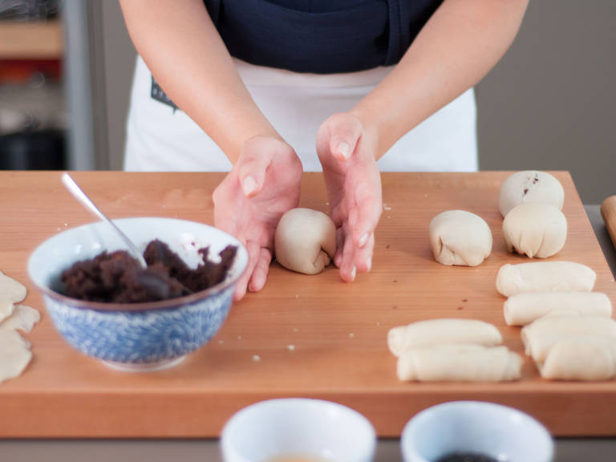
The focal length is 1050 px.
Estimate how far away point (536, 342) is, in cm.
76.8
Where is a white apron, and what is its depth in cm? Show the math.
Pixel: (293, 124)
Edges: (127, 122), (476, 127)
Size in the image = √((476 - 127)² + (127 - 122)²) = 349 px
Physical size ≈ 41.0 cm
Distance from the camera = focal length × physical size / size in the image = 1050 × 41.0 / 349 = 123.4 cm
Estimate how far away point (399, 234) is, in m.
0.995
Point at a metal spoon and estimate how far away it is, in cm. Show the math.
Pixel: (100, 215)
Edges: (62, 175), (147, 267)
Size in the image = √((147 - 62)² + (267 - 175)²) = 125 px
Physical size ≈ 9.9 cm
Distance from the camera = focal length × physical size / size in the image = 1050 × 9.9 / 125 = 83.2 cm
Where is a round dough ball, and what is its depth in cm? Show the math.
Pixel: (530, 190)
Edges: (499, 194), (561, 187)
Size in the image = √((561 - 499)² + (194 - 187)²) = 62 px
Physical size ≈ 6.1 cm
Distance from the camera = focal length × physical size / size in the image = 1050 × 6.1 / 62 = 103.3 cm
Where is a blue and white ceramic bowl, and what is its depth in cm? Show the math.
Pixel: (135, 320)
Edges: (38, 288), (232, 297)
Size in the image = √((232 - 38)² + (297 - 288)²) = 194 px
Physical size ≈ 13.3 cm
Distance from the camera = focal length × physical size / size in the image = 1050 × 13.3 / 194 = 72.0 cm
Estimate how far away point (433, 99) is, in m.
1.067
